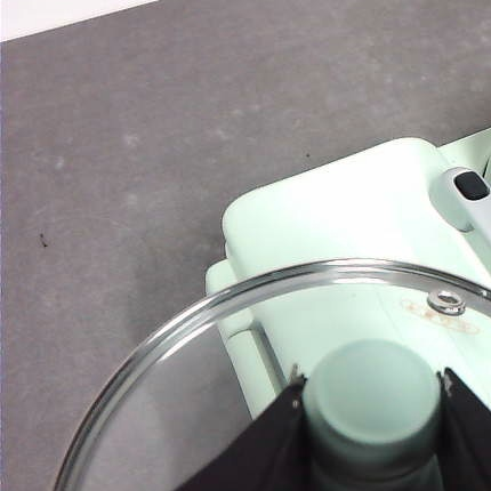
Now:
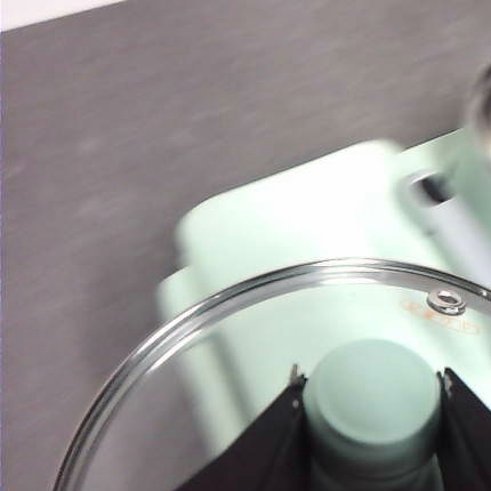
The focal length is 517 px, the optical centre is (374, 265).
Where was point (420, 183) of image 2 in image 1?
[458, 178]
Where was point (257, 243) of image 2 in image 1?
[295, 236]
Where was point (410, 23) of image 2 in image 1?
[444, 20]
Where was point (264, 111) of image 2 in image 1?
[299, 107]
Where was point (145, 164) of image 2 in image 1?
[184, 159]
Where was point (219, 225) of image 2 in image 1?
[259, 218]
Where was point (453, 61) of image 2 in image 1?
[488, 58]
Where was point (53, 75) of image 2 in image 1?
[95, 72]
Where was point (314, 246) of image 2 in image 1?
[351, 239]
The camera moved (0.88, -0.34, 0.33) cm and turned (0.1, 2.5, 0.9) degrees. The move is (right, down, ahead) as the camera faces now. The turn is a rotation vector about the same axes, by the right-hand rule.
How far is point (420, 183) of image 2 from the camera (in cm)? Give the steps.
Same point in image 1: (458, 178)
Lens distortion: small
With the camera's turn undone = (458, 178) rotated by (-0.1, -2.5, -0.9) degrees = (434, 178)
Parallax in x = 434 - 420 = 14 px
Pixels from centre = 434 - 374 = 60 px
Depth = (focal length * move right - pixels from centre * move ahead) / parallax = (517 * 0.88 - 60 * 0.33) / 14 = (454.96 - 19.8) / 14 = 435.16 / 14 = 31.1 cm
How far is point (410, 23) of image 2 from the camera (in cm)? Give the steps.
Same point in image 1: (444, 20)
Lens distortion: small
With the camera's turn undone = (444, 20) rotated by (-0.1, -2.5, -0.9) degrees = (417, 21)
Parallax in x = 417 - 410 = 7 px, too small to triangulate
Depth ≈ 60.3 cm
